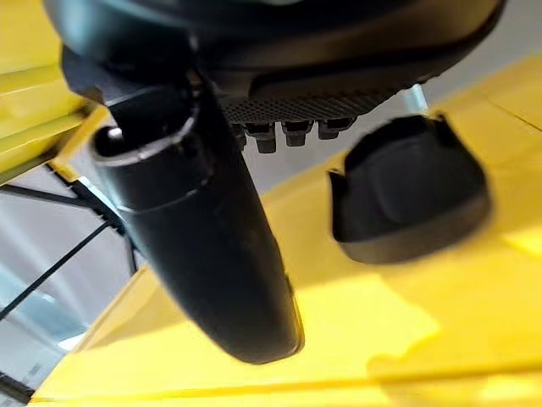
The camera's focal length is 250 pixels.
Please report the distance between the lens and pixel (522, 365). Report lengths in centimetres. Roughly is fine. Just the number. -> 12
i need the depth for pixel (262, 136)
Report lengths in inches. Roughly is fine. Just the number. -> 5
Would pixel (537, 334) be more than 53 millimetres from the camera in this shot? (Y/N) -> Y
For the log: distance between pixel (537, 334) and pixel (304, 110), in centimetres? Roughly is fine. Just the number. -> 16
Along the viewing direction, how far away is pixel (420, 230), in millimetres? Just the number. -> 147
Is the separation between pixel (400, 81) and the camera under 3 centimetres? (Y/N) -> N
